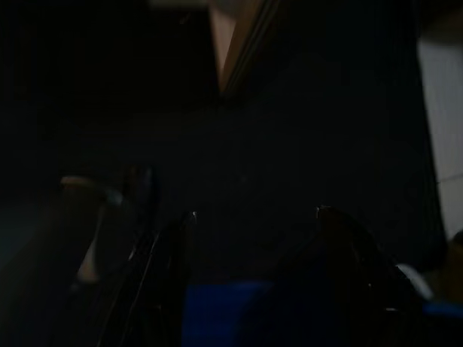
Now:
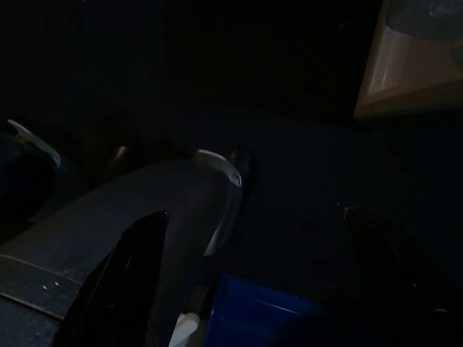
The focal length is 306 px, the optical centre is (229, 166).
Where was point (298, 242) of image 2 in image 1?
[220, 231]
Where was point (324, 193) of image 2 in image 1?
[225, 176]
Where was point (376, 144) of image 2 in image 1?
[252, 114]
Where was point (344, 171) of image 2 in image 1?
[234, 149]
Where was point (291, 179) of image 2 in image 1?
[189, 174]
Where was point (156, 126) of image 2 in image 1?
[38, 170]
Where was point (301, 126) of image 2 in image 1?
[178, 121]
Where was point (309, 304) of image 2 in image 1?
[253, 284]
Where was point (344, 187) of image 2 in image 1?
[240, 163]
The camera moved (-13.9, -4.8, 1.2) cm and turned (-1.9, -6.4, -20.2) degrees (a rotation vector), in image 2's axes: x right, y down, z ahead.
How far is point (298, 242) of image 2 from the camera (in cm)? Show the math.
Match in image 1: (220, 231)
Lens distortion: small
With the camera's turn undone = (220, 231) rotated by (1.9, 6.4, 20.2) degrees = (233, 220)
Parallax in x = 233 - 298 = -65 px
Pixels from centre = 233 - 229 = 4 px
Depth = (focal length * move right - pixels from centre * move ahead) / parallax = (306 * (-13.9) - 4 * 1.2) / (-65) = (-4253.4 - 4.8) / (-65) = -4258.2 / (-65) = 65.5 cm
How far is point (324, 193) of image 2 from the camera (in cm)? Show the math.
Match in image 1: (225, 176)
Lens distortion: small
With the camera's turn undone = (225, 176) rotated by (1.9, 6.4, 20.2) degrees = (257, 170)
Parallax in x = 257 - 324 = -67 px
Pixels from centre = 257 - 229 = 28 px
Depth = (focal length * move right - pixels from centre * move ahead) / parallax = (306 * (-13.9) - 28 * 1.2) / (-67) = (-4253.4 - 33.6) / (-67) = -4287 / (-67) = 64.0 cm
